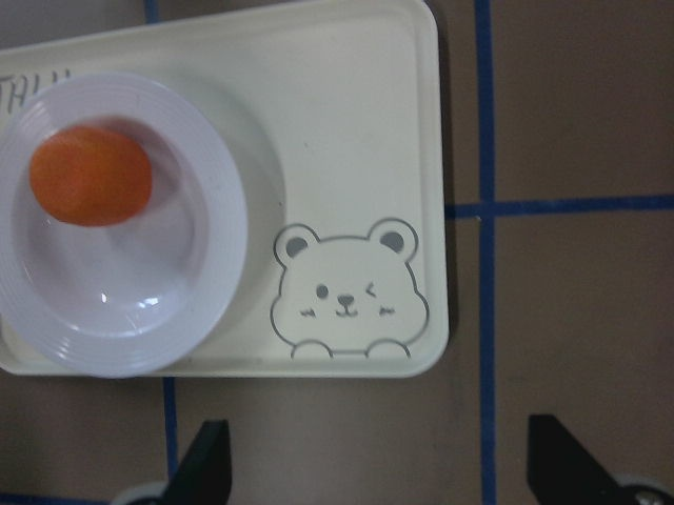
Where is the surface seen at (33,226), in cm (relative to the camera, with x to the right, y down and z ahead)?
(-24.2, -2.0, 38.5)

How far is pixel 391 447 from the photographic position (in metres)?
0.36

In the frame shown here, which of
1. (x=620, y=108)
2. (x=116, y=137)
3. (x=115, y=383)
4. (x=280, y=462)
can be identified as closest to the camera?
(x=620, y=108)

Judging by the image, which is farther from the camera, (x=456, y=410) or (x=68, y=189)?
(x=456, y=410)

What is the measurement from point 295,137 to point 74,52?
0.636ft

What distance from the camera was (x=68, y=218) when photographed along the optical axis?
0.32 meters

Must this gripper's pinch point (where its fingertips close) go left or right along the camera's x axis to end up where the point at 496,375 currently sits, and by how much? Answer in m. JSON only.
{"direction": "right", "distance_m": 0.096}

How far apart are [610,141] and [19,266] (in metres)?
0.44

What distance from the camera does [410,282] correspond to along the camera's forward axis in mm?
344

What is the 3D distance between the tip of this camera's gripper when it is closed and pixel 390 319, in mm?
190

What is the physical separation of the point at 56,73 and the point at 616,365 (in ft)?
1.54

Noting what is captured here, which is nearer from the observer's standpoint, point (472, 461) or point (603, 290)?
point (603, 290)

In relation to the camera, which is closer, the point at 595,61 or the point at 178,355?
the point at 595,61

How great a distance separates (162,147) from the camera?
35.7 centimetres

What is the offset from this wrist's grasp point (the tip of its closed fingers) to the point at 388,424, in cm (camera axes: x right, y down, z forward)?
(2.4, 6.7, 19.5)

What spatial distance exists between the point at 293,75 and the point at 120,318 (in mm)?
231

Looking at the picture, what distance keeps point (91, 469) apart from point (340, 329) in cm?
25.0

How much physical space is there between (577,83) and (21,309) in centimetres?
43.5

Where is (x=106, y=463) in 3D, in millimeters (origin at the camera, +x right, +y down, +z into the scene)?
(-193, 176, 406)

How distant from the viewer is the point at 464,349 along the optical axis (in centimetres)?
34.0

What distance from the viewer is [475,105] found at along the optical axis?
32.9cm

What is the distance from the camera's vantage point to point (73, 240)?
1.297ft

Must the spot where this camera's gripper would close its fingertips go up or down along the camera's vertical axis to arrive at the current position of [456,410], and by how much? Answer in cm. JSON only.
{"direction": "down", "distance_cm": 5.4}

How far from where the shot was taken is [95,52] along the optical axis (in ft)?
1.25

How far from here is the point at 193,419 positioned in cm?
38.8

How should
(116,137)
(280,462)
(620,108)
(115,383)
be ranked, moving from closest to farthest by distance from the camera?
1. (620,108)
2. (116,137)
3. (280,462)
4. (115,383)

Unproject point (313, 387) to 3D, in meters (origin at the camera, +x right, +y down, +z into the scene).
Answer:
(-0.019, 0.101, 0.365)
